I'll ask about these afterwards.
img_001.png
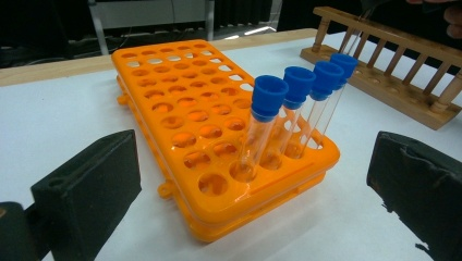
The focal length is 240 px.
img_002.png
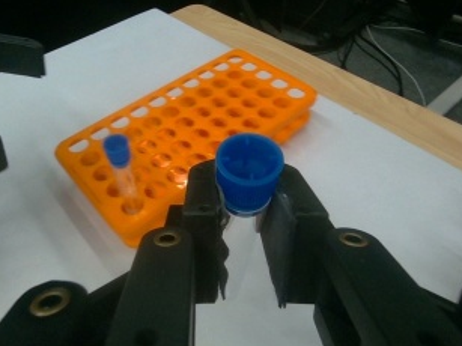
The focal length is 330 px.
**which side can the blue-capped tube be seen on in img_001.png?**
Right

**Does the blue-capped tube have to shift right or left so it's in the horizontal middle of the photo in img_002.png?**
Right

